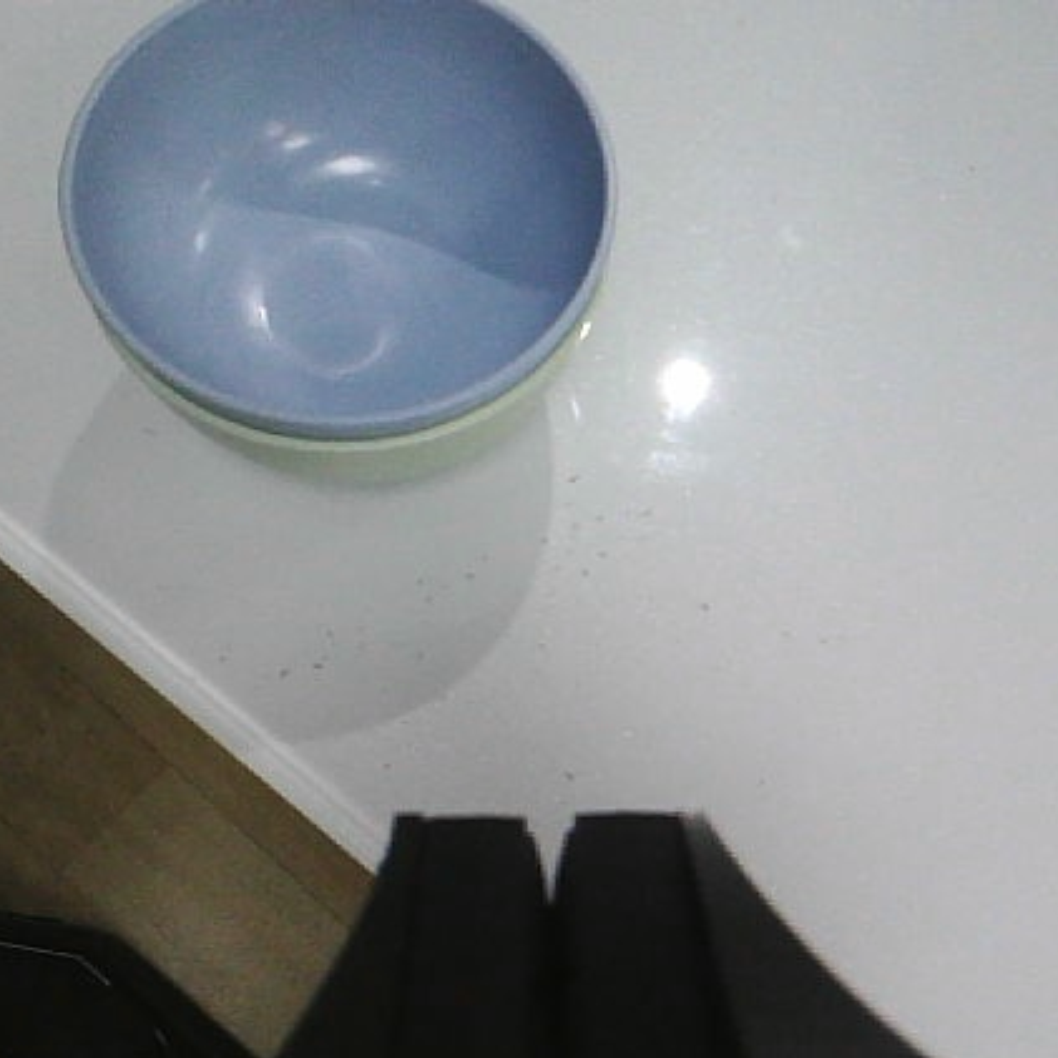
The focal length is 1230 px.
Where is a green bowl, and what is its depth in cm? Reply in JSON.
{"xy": [363, 451], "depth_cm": 29.3}
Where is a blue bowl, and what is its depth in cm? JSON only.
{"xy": [338, 207], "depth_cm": 36.1}
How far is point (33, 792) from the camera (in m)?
1.073
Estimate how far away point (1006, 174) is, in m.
0.408
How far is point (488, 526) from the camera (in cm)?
34.9
